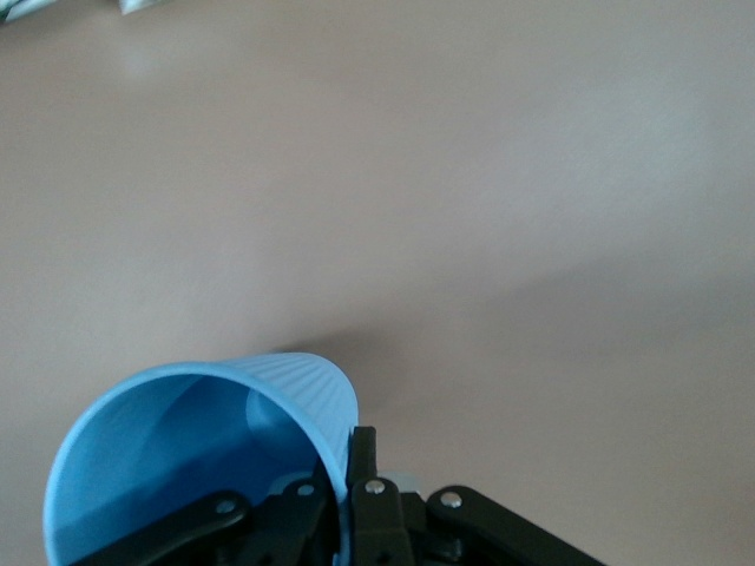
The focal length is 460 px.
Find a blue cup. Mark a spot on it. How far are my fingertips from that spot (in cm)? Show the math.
Where the fingertips would meet: at (350, 450), depth ≈ 16.4 cm
Blue cup: at (179, 433), depth ≈ 17.2 cm
Ahead = object depth - fingertip depth = 17.2 - 16.4 = 0.8 cm
Right of the fingertips ≈ -6.5 cm
Down from the fingertips ≈ -0.3 cm
Total distance = sqrt(ahead^2 + right^2 + down^2) = sqrt(0.8^2 + (-6.5)^2 + (-0.3)^2) = 6.6 cm
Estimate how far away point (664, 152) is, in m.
0.395
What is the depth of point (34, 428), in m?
0.503
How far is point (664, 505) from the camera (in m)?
0.419
